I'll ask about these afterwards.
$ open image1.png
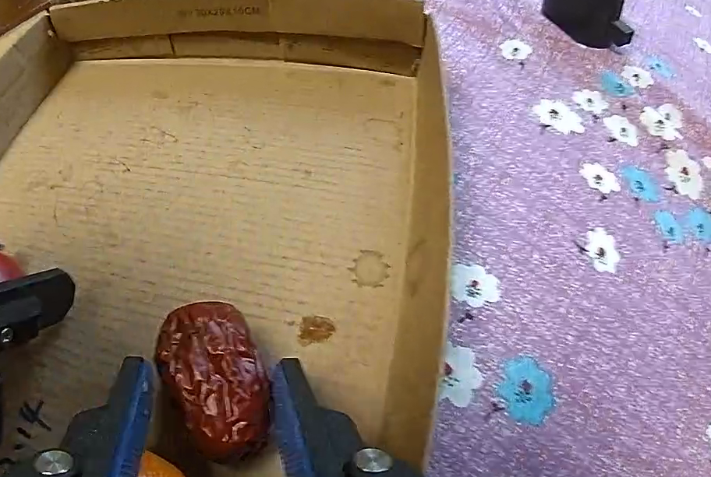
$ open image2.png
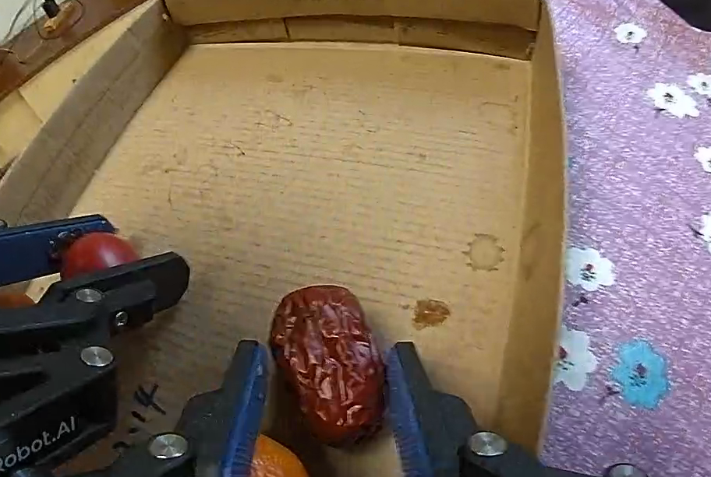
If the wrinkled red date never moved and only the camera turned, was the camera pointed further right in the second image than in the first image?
no

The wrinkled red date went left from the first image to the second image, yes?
no

